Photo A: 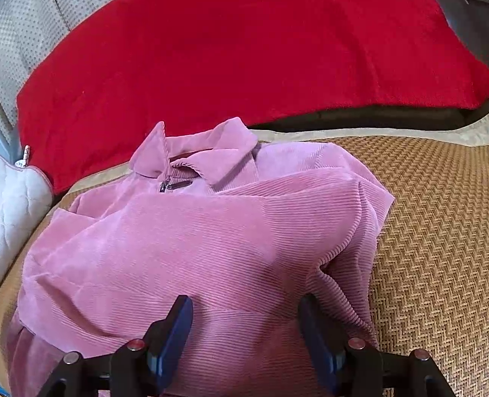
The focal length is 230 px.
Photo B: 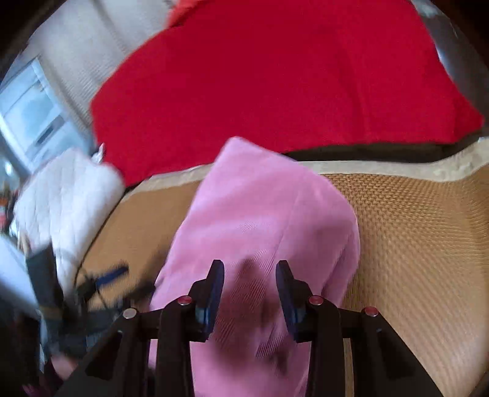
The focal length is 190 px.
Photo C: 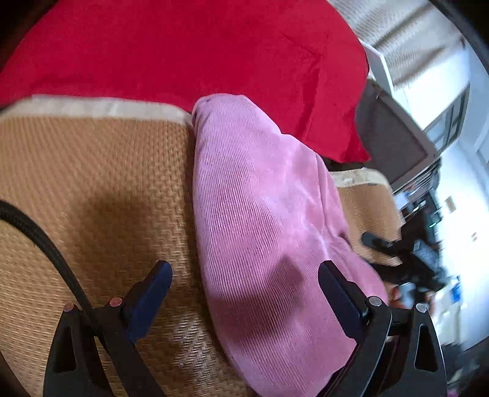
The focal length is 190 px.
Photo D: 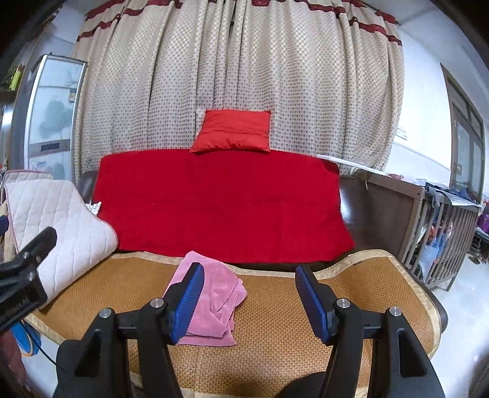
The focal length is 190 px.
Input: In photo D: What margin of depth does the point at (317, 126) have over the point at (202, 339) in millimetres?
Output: 656 millimeters
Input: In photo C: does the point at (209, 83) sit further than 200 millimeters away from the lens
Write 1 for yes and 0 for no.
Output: 1
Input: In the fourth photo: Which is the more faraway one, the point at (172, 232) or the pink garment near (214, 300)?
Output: the point at (172, 232)
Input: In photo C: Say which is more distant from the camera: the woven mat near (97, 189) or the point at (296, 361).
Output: the woven mat near (97, 189)
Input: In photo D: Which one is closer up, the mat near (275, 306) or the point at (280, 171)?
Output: the mat near (275, 306)
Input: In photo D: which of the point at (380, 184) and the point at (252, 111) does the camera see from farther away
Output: the point at (252, 111)
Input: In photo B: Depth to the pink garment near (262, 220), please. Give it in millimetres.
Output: 166 millimeters
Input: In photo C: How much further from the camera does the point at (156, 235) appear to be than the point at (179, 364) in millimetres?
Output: 51 millimeters
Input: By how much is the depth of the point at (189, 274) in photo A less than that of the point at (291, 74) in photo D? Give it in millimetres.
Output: 799 millimeters
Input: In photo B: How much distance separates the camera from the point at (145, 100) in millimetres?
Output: 459 millimeters
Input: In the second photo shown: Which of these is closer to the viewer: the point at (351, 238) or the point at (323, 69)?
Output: the point at (351, 238)
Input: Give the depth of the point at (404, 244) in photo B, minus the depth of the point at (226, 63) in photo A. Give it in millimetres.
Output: -199 millimeters
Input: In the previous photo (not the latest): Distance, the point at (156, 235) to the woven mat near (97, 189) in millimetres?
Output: 79 millimeters
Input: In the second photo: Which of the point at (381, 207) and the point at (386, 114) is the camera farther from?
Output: the point at (386, 114)
